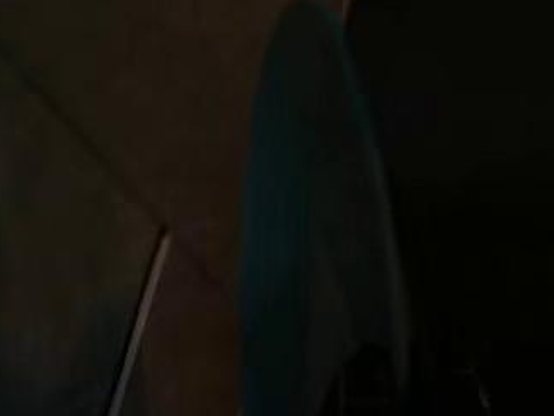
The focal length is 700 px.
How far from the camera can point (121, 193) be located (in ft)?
1.18

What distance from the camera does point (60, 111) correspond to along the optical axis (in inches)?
12.09

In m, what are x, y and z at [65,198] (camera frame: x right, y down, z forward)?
(-0.094, -0.004, 0.317)

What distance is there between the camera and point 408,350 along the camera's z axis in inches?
3.68

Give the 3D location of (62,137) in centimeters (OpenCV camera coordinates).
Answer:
(-9.3, -3.0, 31.0)

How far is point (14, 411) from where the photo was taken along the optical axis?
0.30 meters

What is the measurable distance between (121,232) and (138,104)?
6.7 cm

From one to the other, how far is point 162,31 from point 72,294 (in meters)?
0.15

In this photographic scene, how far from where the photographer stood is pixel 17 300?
0.29 meters

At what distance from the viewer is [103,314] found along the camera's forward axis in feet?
1.17

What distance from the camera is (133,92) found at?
36.0 centimetres

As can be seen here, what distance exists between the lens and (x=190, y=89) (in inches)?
16.36

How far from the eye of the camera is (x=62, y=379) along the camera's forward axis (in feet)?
1.07

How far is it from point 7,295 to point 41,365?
0.143 ft

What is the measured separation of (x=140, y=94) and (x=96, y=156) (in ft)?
0.16

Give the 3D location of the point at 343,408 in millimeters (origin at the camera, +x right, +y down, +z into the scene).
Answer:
(8, 25, 82)

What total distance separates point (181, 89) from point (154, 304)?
0.12 meters
